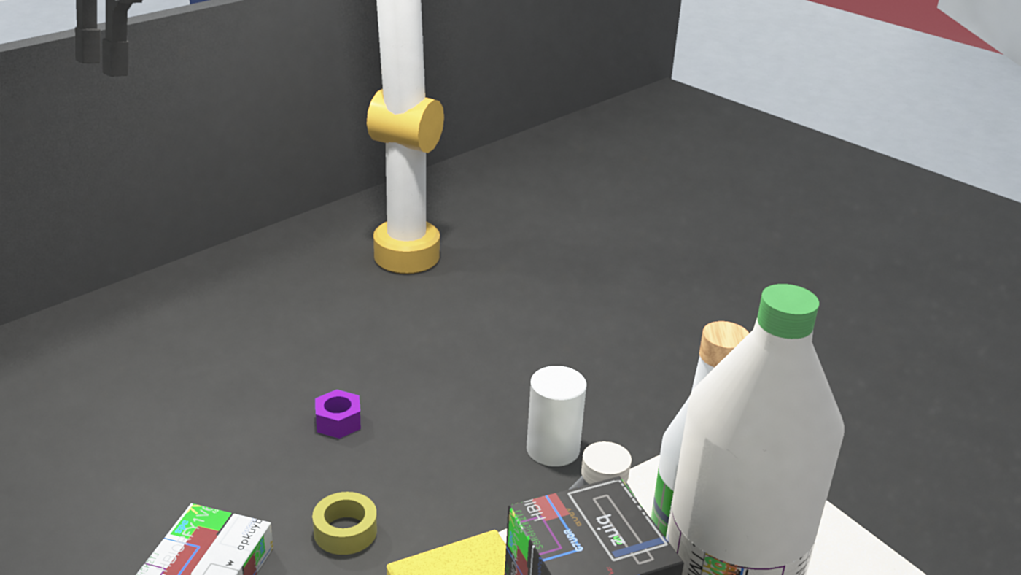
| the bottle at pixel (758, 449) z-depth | 0.579 m. |
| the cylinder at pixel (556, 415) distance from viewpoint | 0.888 m. |
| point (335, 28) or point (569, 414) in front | Point (569, 414). |
